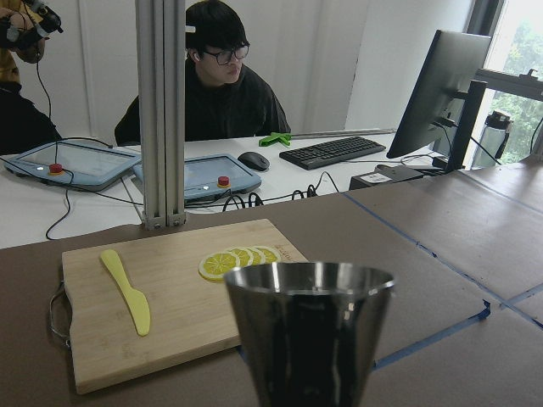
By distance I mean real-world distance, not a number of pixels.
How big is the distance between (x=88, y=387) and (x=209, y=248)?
258 mm

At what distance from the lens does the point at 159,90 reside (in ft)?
1.838

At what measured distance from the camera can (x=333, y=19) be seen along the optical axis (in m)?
2.399

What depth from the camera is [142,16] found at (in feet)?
1.675

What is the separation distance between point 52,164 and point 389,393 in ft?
3.200

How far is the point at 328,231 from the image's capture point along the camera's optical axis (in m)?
0.723

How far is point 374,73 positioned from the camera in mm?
2407

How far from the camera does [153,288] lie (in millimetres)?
506

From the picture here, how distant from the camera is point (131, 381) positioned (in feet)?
1.325

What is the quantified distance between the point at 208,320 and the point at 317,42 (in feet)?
7.926

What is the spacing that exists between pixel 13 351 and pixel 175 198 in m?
0.308

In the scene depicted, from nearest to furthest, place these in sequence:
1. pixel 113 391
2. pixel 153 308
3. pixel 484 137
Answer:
pixel 113 391 < pixel 153 308 < pixel 484 137

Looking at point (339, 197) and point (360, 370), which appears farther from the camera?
point (339, 197)

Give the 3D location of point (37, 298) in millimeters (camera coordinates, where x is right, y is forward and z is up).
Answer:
(-293, 491, -117)

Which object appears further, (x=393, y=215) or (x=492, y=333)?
(x=393, y=215)

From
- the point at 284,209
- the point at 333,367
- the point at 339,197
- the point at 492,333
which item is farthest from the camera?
the point at 339,197

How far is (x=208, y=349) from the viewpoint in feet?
1.438

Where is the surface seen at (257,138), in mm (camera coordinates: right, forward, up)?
(-55, 1500, 255)

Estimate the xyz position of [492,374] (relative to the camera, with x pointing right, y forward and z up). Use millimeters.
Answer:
(259, 461, -198)

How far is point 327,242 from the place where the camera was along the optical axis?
68.6 cm

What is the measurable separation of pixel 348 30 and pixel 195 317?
7.390 feet

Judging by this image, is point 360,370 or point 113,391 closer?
point 360,370

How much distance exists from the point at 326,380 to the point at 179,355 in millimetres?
260
